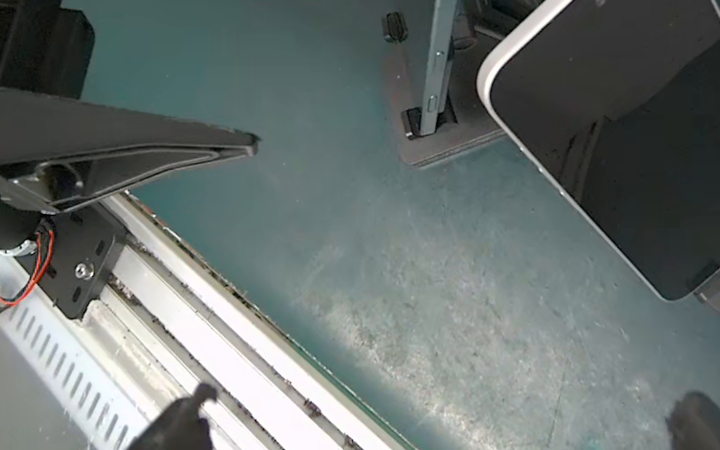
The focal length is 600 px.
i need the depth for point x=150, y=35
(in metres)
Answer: 0.484 m
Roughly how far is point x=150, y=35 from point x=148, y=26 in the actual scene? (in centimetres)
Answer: 0.9 cm
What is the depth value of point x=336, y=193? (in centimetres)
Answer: 38.8 cm
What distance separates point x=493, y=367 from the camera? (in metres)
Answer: 0.333 m
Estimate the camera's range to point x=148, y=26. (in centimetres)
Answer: 48.7 cm
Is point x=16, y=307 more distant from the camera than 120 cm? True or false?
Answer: false
